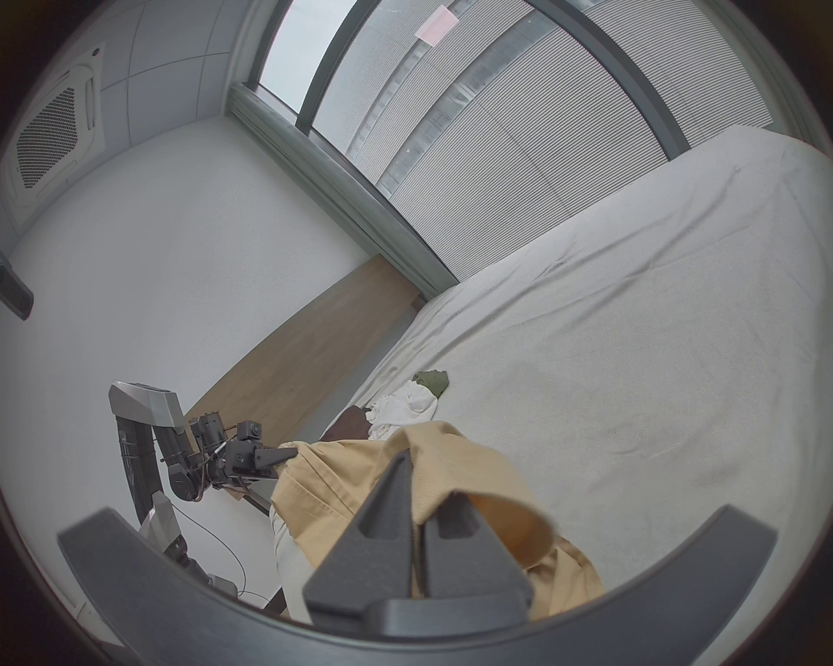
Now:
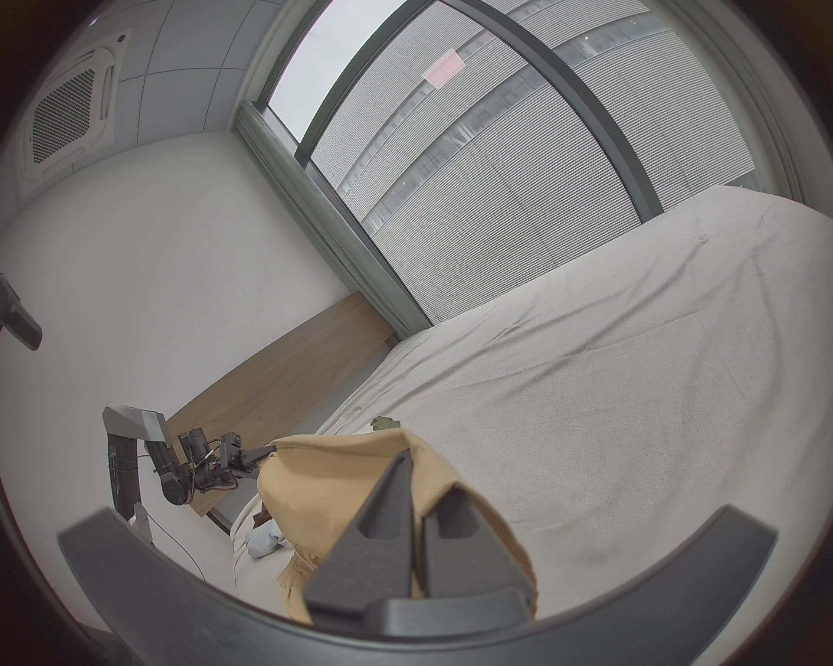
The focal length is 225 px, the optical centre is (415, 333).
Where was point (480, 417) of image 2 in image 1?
[545, 350]
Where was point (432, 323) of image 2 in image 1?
[459, 280]
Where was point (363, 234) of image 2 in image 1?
[379, 196]
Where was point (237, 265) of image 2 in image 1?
[251, 241]
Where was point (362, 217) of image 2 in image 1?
[374, 182]
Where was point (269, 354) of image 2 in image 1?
[294, 325]
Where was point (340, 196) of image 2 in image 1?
[349, 160]
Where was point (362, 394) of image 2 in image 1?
[395, 356]
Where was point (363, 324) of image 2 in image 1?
[388, 287]
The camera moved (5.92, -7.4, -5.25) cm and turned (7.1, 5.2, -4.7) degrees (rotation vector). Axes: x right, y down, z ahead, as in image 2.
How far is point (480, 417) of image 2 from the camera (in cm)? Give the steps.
Same point in image 1: (545, 350)
Lens distortion: too large to triangulate
Depth ≈ 42.0 cm
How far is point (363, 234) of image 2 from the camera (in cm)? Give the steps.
Same point in image 1: (379, 196)
Lens distortion: too large to triangulate
Depth ≈ 144.2 cm
